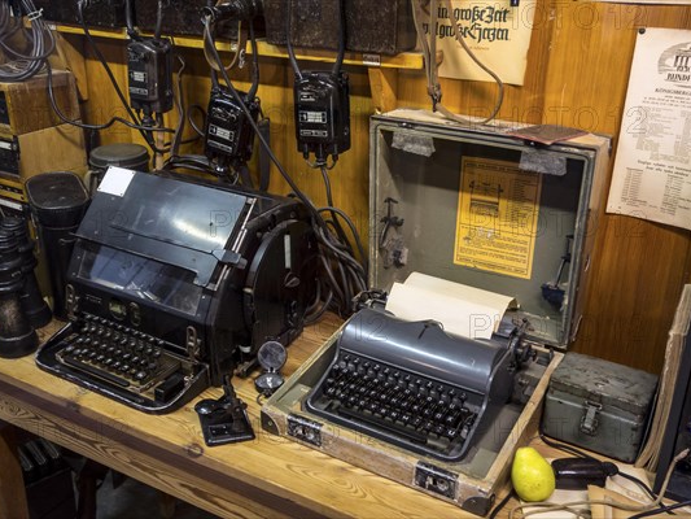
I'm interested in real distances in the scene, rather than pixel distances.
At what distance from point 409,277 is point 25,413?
89cm

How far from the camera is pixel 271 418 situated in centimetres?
127

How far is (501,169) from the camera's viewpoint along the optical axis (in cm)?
147

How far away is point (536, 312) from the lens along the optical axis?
4.96 ft

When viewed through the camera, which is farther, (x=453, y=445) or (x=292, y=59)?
(x=292, y=59)

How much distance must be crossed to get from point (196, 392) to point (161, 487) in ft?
0.68

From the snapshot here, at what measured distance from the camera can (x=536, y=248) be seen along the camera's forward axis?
4.85ft

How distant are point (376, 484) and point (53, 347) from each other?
77 cm

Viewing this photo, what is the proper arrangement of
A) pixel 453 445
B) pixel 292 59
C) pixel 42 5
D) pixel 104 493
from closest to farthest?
pixel 453 445 < pixel 292 59 < pixel 42 5 < pixel 104 493

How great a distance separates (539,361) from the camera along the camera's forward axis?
4.66ft

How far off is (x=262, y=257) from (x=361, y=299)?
0.76ft

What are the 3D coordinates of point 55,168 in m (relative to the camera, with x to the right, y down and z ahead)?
(-0.78, -0.25, 1.90)

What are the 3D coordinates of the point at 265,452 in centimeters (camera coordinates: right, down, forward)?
(-14, 34, 125)

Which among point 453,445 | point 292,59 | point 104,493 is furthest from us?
point 104,493

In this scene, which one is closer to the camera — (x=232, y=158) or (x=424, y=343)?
(x=424, y=343)

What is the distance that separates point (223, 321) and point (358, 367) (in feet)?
0.89

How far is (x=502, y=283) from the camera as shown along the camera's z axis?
1.55m

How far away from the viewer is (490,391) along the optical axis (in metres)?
1.22

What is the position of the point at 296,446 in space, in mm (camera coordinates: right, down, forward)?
(-88, 334, 1263)

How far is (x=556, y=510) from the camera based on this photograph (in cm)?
117

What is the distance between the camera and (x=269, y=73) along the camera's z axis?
1701mm

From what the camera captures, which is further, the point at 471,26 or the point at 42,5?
the point at 42,5

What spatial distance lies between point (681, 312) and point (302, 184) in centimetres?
92
